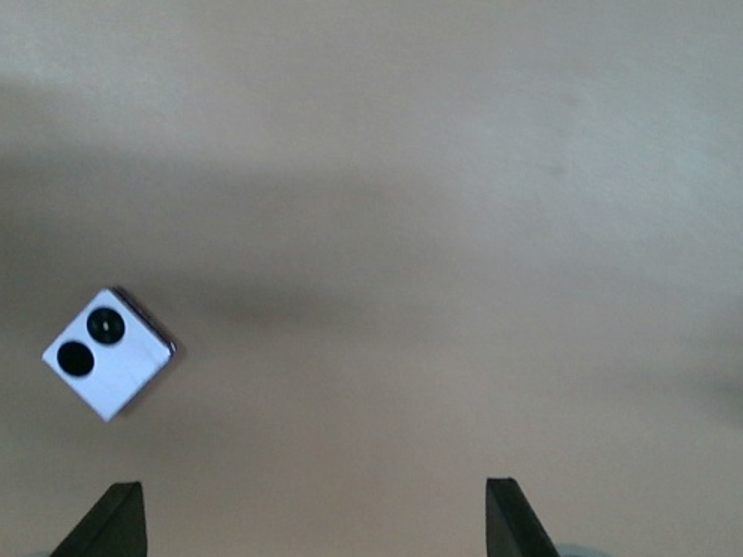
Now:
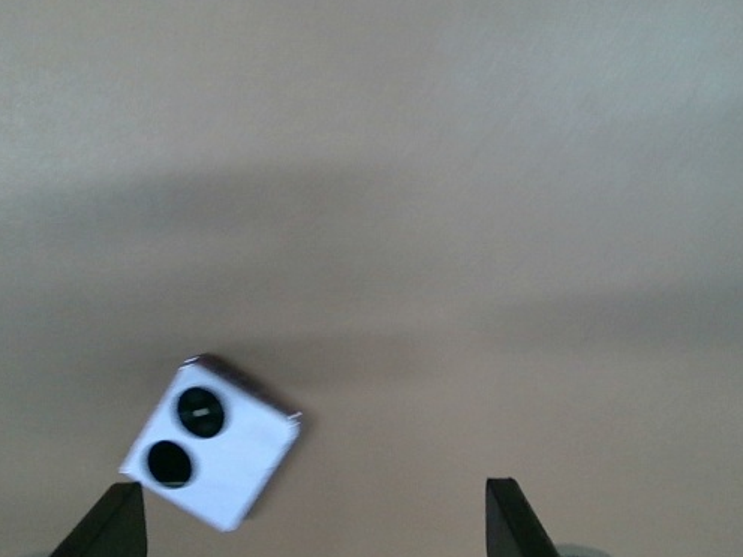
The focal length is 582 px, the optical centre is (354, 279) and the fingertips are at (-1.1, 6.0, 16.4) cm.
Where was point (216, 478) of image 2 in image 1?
[106, 377]
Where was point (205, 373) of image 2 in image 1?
[116, 299]
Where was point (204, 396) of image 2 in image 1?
[111, 315]
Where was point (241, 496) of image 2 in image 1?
[122, 395]
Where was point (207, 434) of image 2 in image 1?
[106, 343]
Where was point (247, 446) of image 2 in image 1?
[133, 359]
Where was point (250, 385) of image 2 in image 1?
[144, 316]
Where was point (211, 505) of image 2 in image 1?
[99, 397]
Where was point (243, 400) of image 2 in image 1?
[139, 324]
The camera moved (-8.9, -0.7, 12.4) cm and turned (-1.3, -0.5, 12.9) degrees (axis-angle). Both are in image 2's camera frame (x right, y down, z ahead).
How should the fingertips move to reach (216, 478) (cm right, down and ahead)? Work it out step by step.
Match in image 1: (106, 377)
Lens distortion: small
Corrected for the turn = (106, 377) rotated by (1.3, 0.5, -12.9) degrees = (139, 415)
Shift in x = 139 − 216 = -77 px
Pixels from centre = 139 − 354 = -215 px
Depth = (focal length × move right − pixels from centre × move ahead) / shift = (582 × (-8.9) − (-215) × 12.4) / (-77) = (-5179.8 − (-2666)) / (-77) = -2513.8 / (-77) = 32.6 cm
Right of the camera = (x − centre x) × depth / focal length = (216 − 354) × 32.6 / 582 = -7.7 cm
Down from the camera = (y − centre y) × depth / focal length = (478 − 279) × 32.6 / 582 = 11.1 cm
Offset = (right, down, depth) − fingertips = (-7.7, 11.1, 32.6) − (-1.1, 6.0, 16.4) = (-6.6, 5.1, 16.2) cm
Between the fingers? no
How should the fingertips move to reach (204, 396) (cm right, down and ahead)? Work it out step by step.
Match in image 1: (111, 315)
Lens distortion: small
Corrected for the turn = (111, 315) rotated by (1.3, 0.5, -12.9) degrees = (130, 354)
Shift in x = 130 − 204 = -74 px
Pixels from centre = 130 − 354 = -224 px
Depth = (focal length × move right − pixels from centre × move ahead) / shift = (582 × (-8.9) − (-224) × 12.4) / (-74) = (-5179.8 − (-2777.6)) / (-74) = -2402.2 / (-74) = 32.5 cm
Right of the camera = (x − centre x) × depth / focal length = (204 − 354) × 32.5 / 582 = -8.4 cm
Down from the camera = (y − centre y) × depth / focal length = (396 − 279) × 32.5 / 582 = 6.5 cm
Offset = (right, down, depth) − fingertips = (-8.4, 6.5, 32.5) − (-1.1, 6.0, 16.4) = (-7.3, 0.5, 16.1) cm
Between the fingers? no
